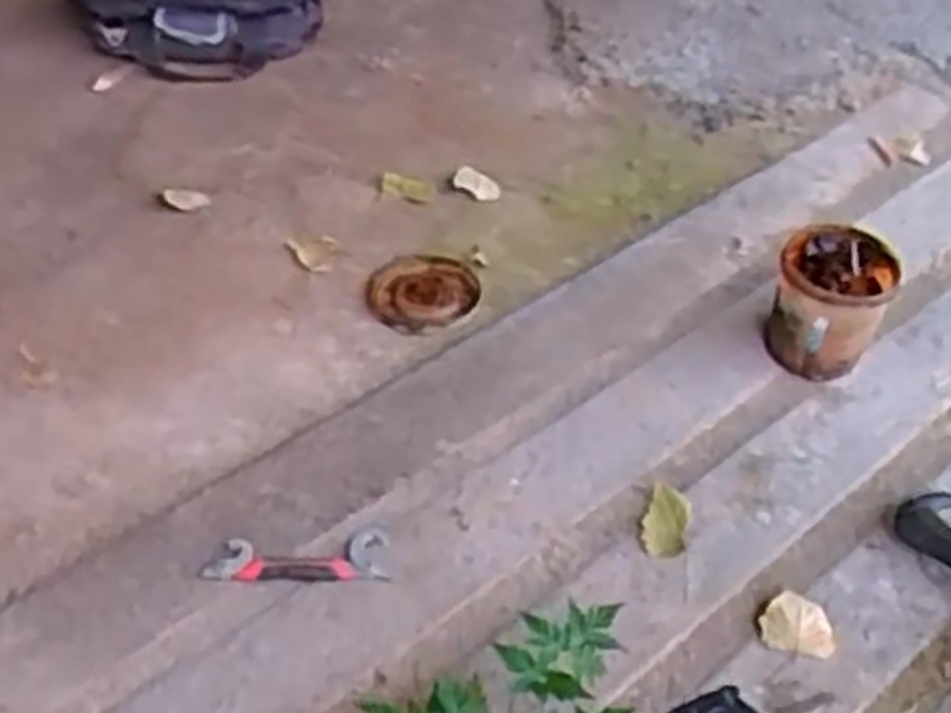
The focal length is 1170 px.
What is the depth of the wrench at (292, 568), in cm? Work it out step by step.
Edges: (199, 572), (380, 566)
Actual span parallel to the image plane ~ 16.7 cm
Span in the image = sqrt((380 - 199)**2 + (572 - 566)**2) = 181 px
Depth = focal length * actual span / span in the image = 1170 * 16.7 / 181 = 108.0 cm
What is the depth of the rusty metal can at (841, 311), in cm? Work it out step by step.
Edges: (863, 229), (791, 372)
Actual span parallel to the image plane ~ 17.4 cm
Span in the image = sqrt((863 - 791)**2 + (372 - 229)**2) = 160 px
Depth = focal length * actual span / span in the image = 1170 * 17.4 / 160 = 127.2 cm
